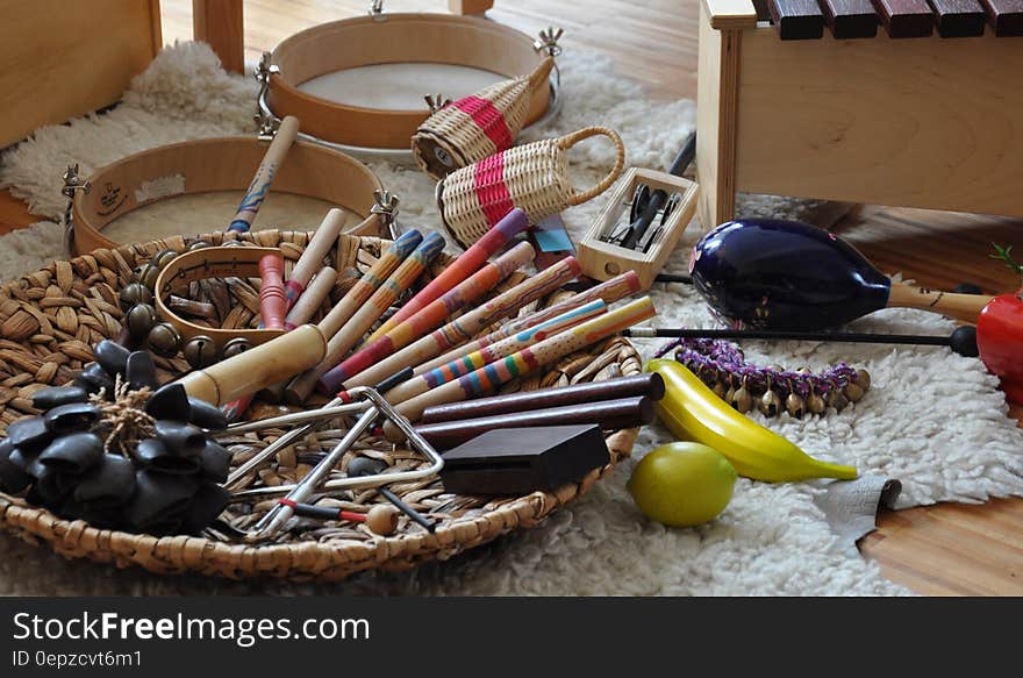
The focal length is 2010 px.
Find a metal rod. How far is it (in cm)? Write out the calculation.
Position in the image: (313, 478)
Edge pixels: (255, 540), (377, 409)
Size in pixels = sqrt((377 - 255)^2 + (540 - 409)^2) = 179 px
True size: about 9.9 cm
Depth = focal length * true size / size in pixels = 2010 * 9.9 / 179 = 111.2 cm
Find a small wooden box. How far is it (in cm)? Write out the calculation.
Position in the image: (609, 218)
Edge pixels: (591, 277), (684, 179)
Size in pixels = sqrt((684 - 591)^2 + (277 - 179)^2) = 135 px
True size: about 9.5 cm
Depth = focal length * true size / size in pixels = 2010 * 9.5 / 135 = 141.4 cm
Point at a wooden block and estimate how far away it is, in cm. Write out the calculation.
Position in the image: (523, 459)
Edge pixels: (441, 473), (606, 445)
Size in pixels = sqrt((606 - 441)^2 + (473 - 445)^2) = 167 px
True size: about 9.2 cm
Depth = focal length * true size / size in pixels = 2010 * 9.2 / 167 = 110.7 cm
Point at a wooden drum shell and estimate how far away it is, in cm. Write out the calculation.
Position in the image: (219, 177)
Edge pixels: (74, 195), (372, 172)
Size in pixels = sqrt((372 - 74)^2 + (195 - 172)^2) = 299 px
True size: about 22.5 cm
Depth = focal length * true size / size in pixels = 2010 * 22.5 / 299 = 151.3 cm
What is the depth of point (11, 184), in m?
1.57
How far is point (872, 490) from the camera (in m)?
1.19
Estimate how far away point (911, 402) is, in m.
1.28
